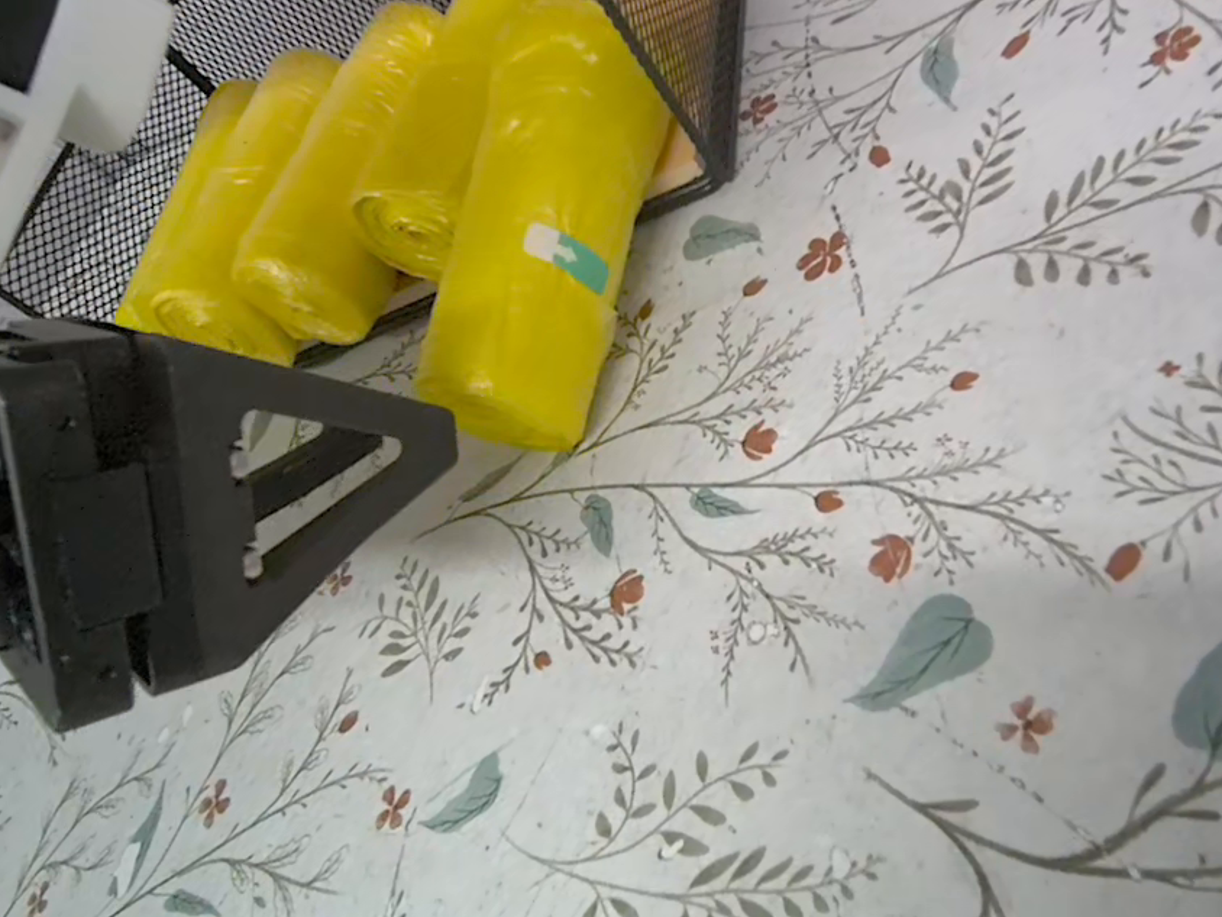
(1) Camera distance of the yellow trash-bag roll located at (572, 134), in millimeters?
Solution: That's 307 millimeters.
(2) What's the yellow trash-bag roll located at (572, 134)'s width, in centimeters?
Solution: That'd be about 5.3 centimeters.
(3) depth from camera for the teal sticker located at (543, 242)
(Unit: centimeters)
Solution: I'd estimate 29.5 centimeters.
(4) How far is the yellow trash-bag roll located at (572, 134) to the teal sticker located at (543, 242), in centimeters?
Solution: That's roughly 3.7 centimeters.
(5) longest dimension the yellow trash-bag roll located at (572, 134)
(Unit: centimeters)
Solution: Maybe 13.5 centimeters.
